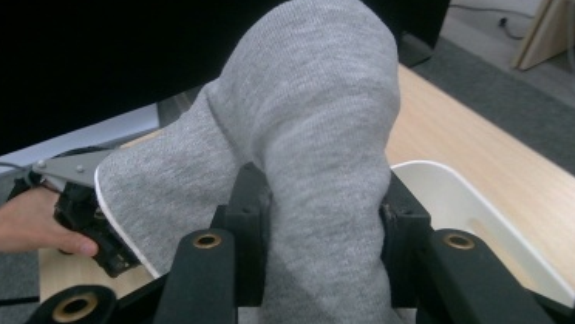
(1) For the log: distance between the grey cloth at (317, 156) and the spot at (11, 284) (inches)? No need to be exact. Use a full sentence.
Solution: The distance of the grey cloth at (317, 156) from the spot at (11, 284) is about 54 inches.
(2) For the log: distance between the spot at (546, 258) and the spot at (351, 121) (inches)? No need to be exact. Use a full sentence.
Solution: The distance of the spot at (546, 258) from the spot at (351, 121) is about 15 inches.
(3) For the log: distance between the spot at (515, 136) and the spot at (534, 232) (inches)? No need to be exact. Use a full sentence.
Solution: The distance of the spot at (515, 136) from the spot at (534, 232) is about 47 inches.
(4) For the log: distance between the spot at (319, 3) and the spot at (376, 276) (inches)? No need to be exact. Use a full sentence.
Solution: The distance of the spot at (319, 3) from the spot at (376, 276) is about 3 inches.
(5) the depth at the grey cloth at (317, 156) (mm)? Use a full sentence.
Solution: The grey cloth at (317, 156) appears at a camera distance of 80 millimetres.
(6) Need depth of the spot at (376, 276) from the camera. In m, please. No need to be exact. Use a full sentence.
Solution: From the lens, the spot at (376, 276) is about 0.08 metres away.
